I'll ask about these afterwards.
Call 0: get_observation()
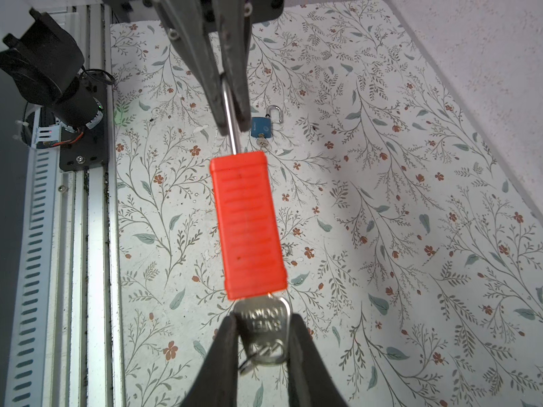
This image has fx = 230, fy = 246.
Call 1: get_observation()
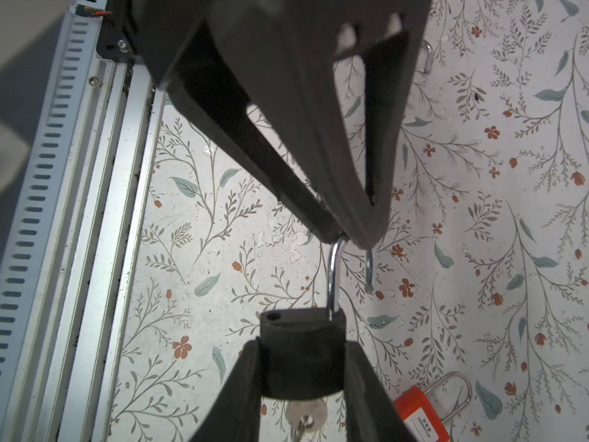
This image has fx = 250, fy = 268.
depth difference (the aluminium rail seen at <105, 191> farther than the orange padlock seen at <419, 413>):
5.7 cm
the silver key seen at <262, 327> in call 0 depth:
8.9 cm
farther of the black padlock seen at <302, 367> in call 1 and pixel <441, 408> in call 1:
pixel <441, 408> in call 1
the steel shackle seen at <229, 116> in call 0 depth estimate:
9.1 cm
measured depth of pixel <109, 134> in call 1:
27.8 cm
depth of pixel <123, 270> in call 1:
25.7 cm
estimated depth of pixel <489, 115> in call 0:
50.4 cm
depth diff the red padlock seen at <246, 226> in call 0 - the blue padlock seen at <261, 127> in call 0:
-34.1 cm
